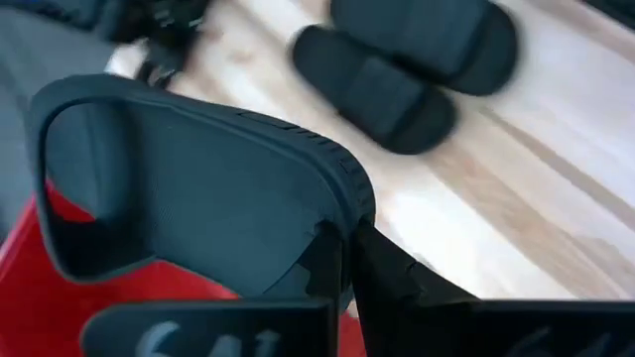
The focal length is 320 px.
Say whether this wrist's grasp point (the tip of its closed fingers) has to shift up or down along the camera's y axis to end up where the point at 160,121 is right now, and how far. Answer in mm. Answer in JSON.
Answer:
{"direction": "up", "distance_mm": 48}

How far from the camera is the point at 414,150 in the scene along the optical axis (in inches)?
16.13

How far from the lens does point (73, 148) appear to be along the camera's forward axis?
0.164 meters

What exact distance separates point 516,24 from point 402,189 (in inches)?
9.51

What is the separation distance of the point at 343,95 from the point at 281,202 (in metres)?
0.321

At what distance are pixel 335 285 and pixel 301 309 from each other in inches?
1.23

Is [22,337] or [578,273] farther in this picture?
[22,337]

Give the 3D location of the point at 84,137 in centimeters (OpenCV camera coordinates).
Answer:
(-11.9, -2.3, 16.1)

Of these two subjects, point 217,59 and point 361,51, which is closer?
point 361,51

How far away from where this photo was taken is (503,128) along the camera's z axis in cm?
38.8

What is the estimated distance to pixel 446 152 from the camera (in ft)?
1.372

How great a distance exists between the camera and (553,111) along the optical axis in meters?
0.365

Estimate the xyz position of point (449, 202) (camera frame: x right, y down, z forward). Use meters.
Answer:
(0.169, 0.027, 0.418)

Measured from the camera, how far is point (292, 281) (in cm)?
6.6

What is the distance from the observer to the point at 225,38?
0.583 metres

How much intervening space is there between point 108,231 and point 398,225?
0.355 metres

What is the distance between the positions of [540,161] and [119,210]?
419 mm

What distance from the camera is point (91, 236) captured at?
0.175 metres

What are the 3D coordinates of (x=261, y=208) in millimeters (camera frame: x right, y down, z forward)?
(-26, 12, 140)

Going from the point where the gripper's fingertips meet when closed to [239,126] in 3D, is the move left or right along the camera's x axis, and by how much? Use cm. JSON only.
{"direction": "left", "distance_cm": 4.1}

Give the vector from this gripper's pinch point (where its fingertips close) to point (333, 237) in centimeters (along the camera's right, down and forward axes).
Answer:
(-0.6, -0.4, -2.0)

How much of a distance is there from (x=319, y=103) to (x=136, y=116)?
1.205 feet

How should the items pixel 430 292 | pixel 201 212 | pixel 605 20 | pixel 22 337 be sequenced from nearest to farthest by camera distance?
pixel 430 292 < pixel 201 212 < pixel 605 20 < pixel 22 337

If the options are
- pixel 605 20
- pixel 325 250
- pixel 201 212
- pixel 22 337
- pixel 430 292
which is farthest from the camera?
pixel 22 337

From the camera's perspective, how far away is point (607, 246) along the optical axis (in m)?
0.346

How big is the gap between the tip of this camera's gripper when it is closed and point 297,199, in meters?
0.028

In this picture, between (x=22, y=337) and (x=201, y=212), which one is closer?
(x=201, y=212)
